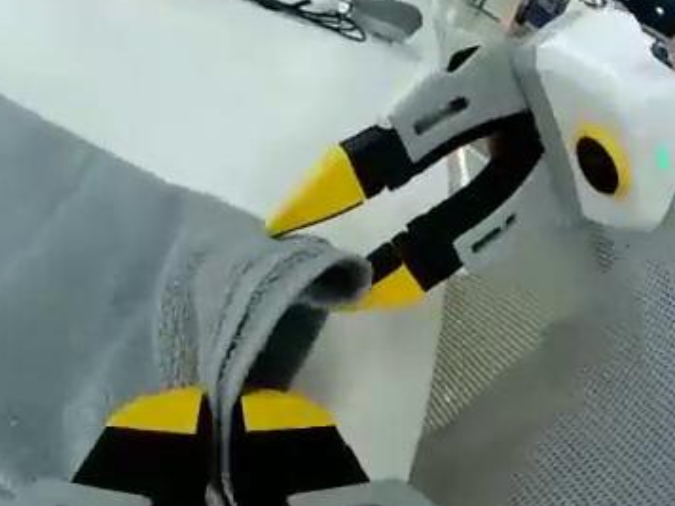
distance camera the white table at <25, 29>
A) 11 inches
B) 21 inches
=> A
Is the distance from the camera to the spot at pixel <133, 325> smaller than the distance from the camera to the spot at pixel <122, 448>?
A) No
B) Yes
=> A
Seen from the camera, which is farther off, the spot at pixel <433, 180> or the spot at pixel <12, 379>?
A) the spot at pixel <433, 180>
B) the spot at pixel <12, 379>
=> A
From the camera's viewpoint, is the spot at pixel <205, 74> closer in than the spot at pixel <19, 226>?
A) No
B) Yes
=> A
The white table at <25, 29> and the spot at pixel <133, 325>: distance?
A) 23 inches
B) 14 inches
C) 36 inches
=> B
Camera-to-spot at pixel <465, 260> range?
A) 11 inches
B) 18 inches
C) 4 inches
D) 7 inches
=> D
